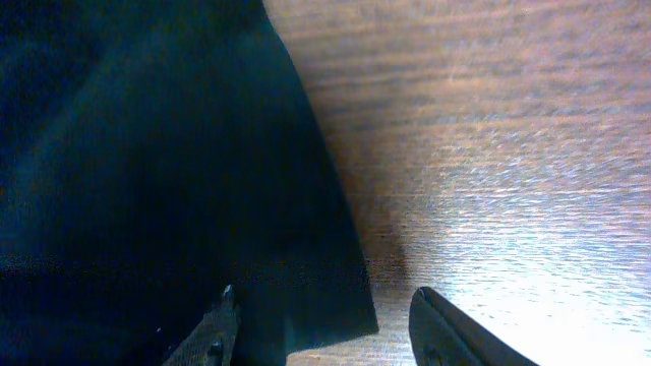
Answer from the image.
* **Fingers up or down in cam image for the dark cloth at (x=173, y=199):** Up.
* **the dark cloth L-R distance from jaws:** Left: 4.9 cm.
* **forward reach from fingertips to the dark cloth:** 2.3 cm.
